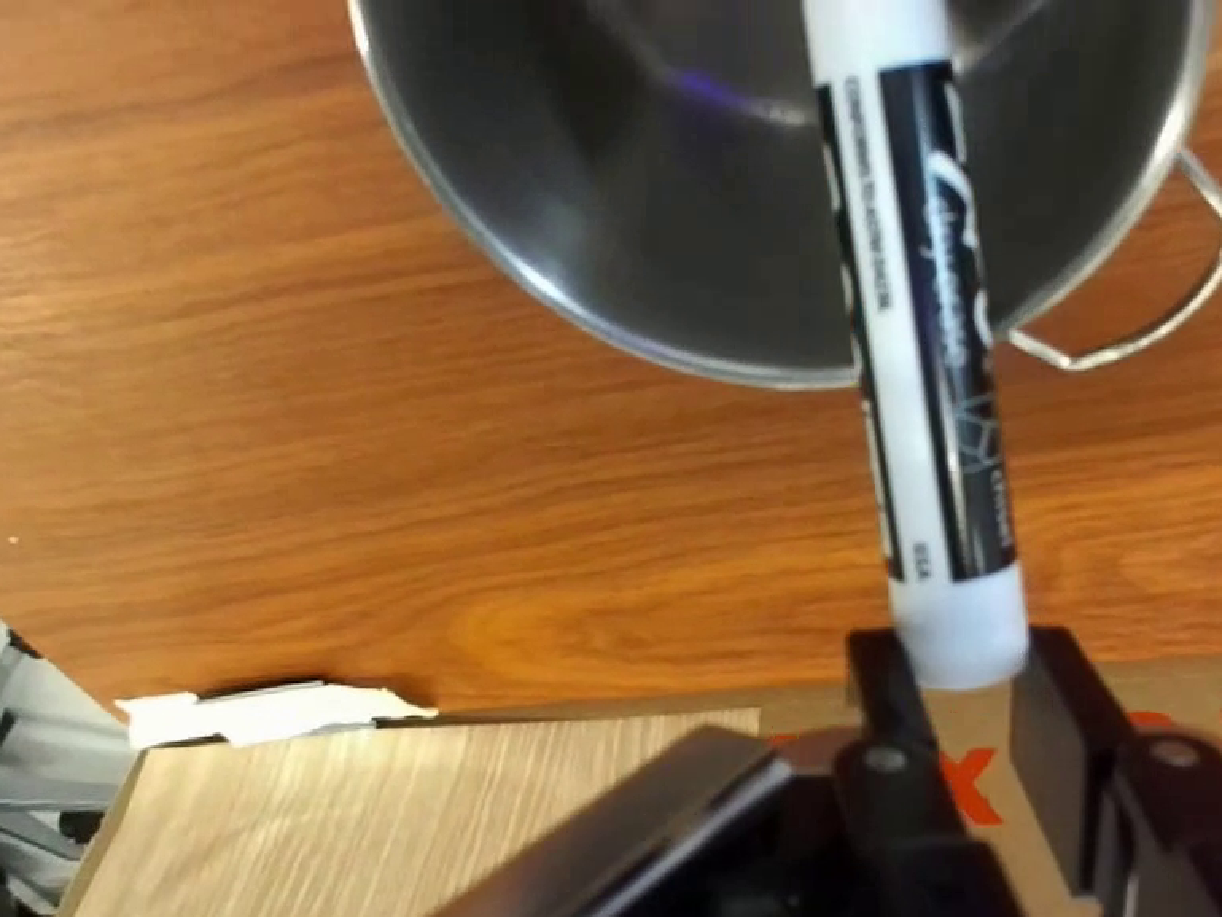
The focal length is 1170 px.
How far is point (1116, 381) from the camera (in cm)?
25.2
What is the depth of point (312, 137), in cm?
22.8
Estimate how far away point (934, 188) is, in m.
0.143
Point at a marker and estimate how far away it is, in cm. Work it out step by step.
Pixel: (923, 320)
Edges: (854, 350), (988, 330)
Apparent size = sqrt((988 - 854)^2 + (350 - 330)^2) = 135 px
Actual size ≈ 1.7 cm
Depth = focal length * actual size / apparent size = 1170 * 1.7 / 135 = 14.7 cm
